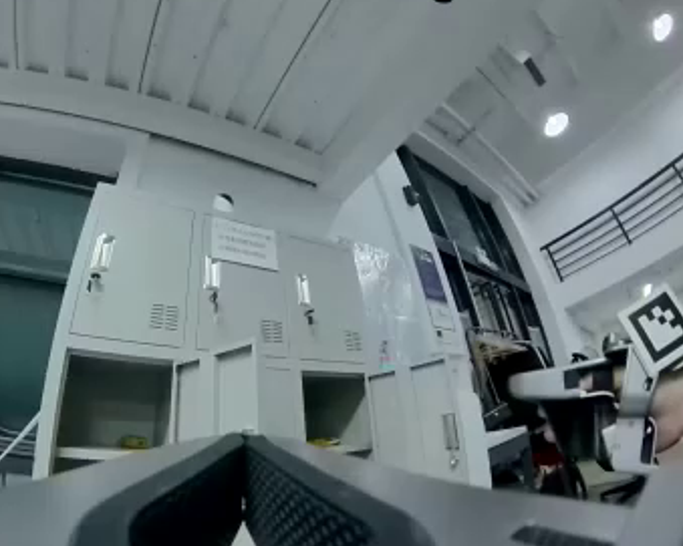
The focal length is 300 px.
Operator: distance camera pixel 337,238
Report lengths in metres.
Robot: 1.97 m
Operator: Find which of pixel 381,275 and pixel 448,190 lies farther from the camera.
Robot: Pixel 448,190
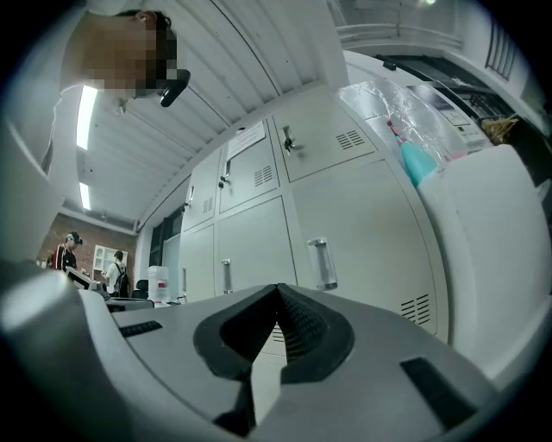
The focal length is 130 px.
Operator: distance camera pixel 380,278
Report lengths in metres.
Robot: 0.21 m
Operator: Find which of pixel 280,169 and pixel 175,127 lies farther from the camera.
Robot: Pixel 175,127
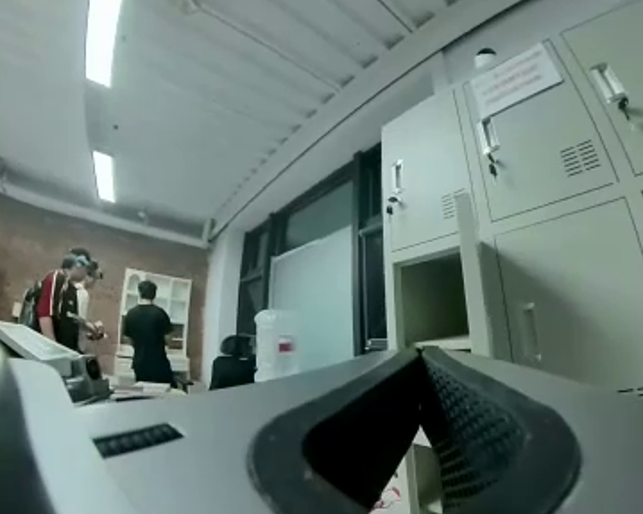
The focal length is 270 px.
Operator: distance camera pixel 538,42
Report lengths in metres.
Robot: 0.39 m
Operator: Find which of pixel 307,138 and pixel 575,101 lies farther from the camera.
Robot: Pixel 307,138
